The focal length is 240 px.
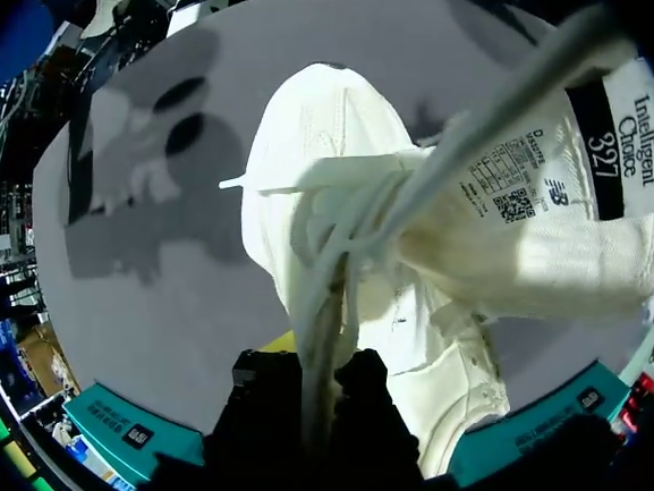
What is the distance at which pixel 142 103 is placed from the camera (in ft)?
0.66

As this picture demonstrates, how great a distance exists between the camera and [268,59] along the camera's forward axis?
0.602 ft

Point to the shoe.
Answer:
(329,186)

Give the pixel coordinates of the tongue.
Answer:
[555,195]

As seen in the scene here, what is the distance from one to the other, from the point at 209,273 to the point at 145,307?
12.9 centimetres

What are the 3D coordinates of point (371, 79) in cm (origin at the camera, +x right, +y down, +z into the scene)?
(4.1, -15.1, 17.9)

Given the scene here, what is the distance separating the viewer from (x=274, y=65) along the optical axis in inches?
7.25

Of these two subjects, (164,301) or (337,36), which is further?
(164,301)

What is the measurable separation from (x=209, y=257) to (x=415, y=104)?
244 millimetres

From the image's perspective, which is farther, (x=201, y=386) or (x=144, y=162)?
(x=201, y=386)

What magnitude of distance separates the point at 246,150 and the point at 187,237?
0.11 metres

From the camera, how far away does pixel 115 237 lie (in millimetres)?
231

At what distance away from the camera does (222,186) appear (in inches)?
8.02

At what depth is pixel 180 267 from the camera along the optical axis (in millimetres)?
223

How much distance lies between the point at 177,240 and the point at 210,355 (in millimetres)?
136

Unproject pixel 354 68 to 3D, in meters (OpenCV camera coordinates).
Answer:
(0.026, -0.164, 0.179)

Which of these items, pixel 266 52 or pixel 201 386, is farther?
pixel 201 386

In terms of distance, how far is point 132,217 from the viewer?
0.22m

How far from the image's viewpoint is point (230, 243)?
21.3 cm
